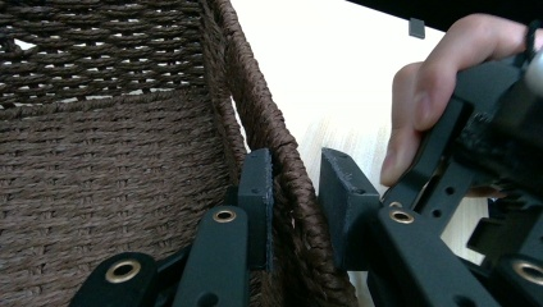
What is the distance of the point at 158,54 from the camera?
0.232 m

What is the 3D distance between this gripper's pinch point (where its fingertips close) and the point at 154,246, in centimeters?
12.8

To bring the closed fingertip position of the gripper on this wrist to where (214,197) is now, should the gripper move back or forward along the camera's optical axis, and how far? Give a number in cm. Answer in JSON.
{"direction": "forward", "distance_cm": 9.8}

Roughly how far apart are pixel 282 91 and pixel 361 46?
0.141m

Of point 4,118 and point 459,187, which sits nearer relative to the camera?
point 459,187

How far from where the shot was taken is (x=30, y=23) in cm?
19.2

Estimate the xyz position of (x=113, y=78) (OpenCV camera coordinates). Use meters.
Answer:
(-0.135, -0.064, 0.236)

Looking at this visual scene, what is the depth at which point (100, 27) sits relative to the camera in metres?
0.204

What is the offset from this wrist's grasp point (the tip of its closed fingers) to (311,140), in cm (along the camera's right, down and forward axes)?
(2.8, -2.0, 14.8)

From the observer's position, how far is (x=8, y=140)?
8.40 inches

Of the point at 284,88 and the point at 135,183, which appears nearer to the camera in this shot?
the point at 135,183

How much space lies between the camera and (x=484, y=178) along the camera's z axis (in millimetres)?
108

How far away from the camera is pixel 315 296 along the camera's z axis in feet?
0.256

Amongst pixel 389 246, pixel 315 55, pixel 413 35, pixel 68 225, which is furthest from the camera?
pixel 413 35

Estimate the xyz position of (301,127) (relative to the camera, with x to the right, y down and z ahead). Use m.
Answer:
(0.029, -0.026, 0.269)

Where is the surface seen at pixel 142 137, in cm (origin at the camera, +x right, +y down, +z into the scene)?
(-10.7, -1.4, 23.1)

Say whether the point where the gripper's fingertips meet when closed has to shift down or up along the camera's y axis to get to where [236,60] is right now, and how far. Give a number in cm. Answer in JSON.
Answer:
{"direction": "up", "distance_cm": 6.0}

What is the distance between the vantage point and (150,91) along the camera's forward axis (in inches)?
9.97

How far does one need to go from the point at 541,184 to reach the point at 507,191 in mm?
11

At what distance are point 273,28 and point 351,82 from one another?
0.125 m

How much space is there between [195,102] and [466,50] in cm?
20.7

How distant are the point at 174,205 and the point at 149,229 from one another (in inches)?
0.93

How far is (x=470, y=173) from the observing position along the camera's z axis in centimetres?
10.7

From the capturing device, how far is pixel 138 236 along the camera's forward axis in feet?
0.623

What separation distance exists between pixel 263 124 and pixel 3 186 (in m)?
0.205

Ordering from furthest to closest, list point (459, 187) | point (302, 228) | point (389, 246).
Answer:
point (459, 187)
point (302, 228)
point (389, 246)
